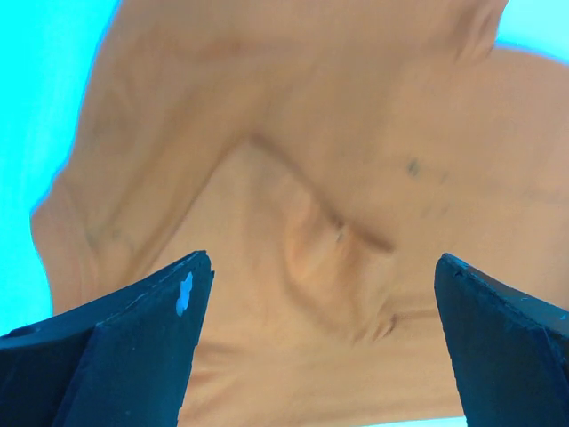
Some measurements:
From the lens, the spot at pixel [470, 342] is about 0.107 metres away.
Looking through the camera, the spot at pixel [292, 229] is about 0.252 metres away.
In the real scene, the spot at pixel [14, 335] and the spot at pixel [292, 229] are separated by 0.184 metres, point to point.
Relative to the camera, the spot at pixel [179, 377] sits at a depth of 0.121 metres.
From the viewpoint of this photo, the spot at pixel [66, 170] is 0.215 metres away.
